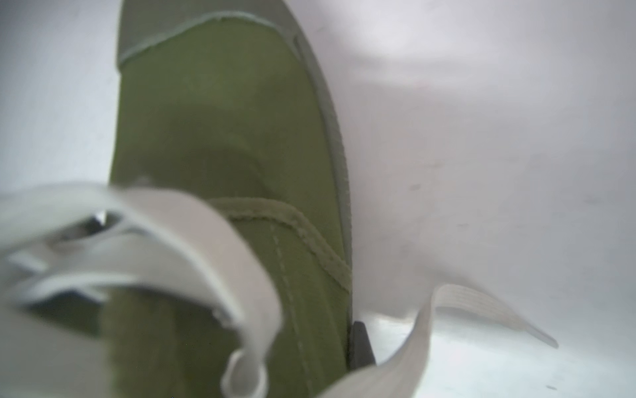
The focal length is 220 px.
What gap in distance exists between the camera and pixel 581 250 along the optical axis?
0.310 ft

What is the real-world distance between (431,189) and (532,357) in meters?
0.085

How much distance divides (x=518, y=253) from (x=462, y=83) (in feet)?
0.247

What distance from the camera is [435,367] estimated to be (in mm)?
112

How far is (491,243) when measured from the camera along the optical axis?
0.102m

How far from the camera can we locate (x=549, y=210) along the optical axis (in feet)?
0.315

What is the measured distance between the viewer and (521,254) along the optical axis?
10.0cm

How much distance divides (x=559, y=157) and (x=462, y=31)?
0.215 ft

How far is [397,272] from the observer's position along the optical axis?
0.368 feet

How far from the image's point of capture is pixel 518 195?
9.8 cm

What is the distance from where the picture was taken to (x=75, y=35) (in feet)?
0.458

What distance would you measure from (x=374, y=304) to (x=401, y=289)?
0.054 ft

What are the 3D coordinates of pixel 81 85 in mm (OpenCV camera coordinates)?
(-157, -72, 144)

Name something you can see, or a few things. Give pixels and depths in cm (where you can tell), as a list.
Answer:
- grey rubber toe cap (165, 16)
- white table (481, 138): 9.9 cm

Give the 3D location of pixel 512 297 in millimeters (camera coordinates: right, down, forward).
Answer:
(86, 39, 101)

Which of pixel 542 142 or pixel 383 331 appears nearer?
pixel 542 142
